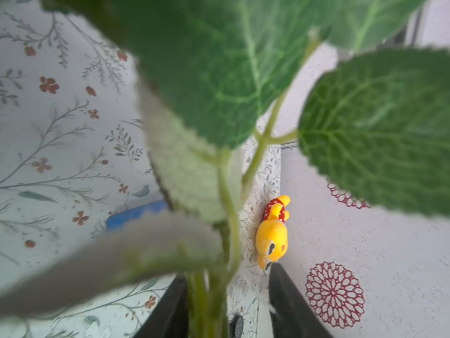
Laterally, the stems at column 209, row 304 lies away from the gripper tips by 9 millimetres to the left.
